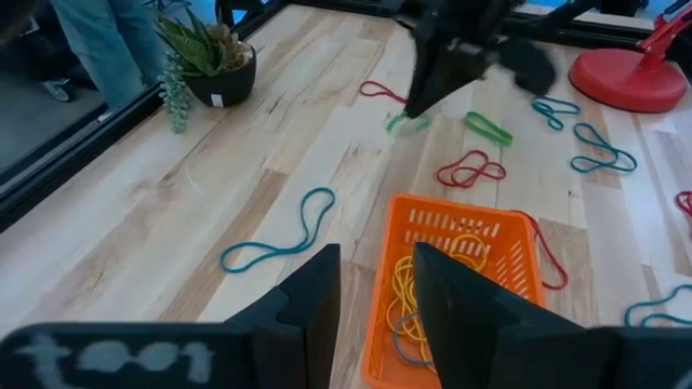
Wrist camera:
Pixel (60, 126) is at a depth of 1891 mm.
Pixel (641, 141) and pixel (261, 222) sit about 484 mm from each other.
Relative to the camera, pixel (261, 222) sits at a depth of 349 mm.
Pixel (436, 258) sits 92 mm from the camera.
